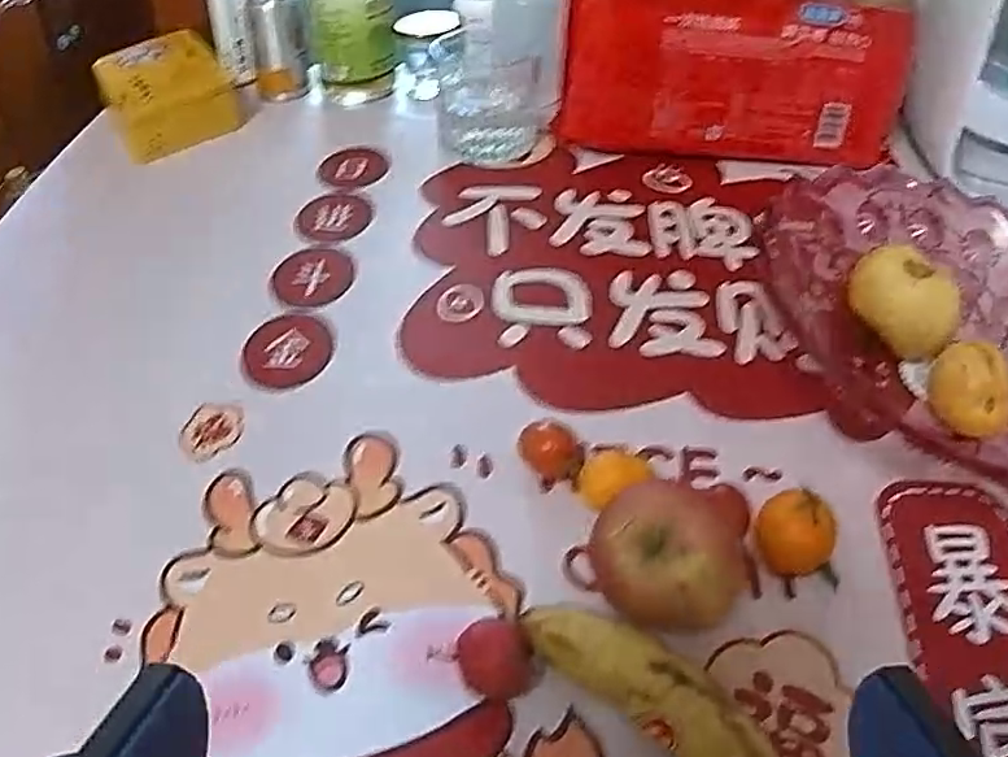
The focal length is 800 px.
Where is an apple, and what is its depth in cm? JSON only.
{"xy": [663, 553], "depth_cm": 30.6}
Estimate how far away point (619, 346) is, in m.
0.45
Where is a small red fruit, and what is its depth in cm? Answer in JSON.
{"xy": [497, 664], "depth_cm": 30.0}
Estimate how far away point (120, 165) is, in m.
0.58
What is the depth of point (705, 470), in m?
0.40
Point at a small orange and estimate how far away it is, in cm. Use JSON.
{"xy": [793, 530], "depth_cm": 33.8}
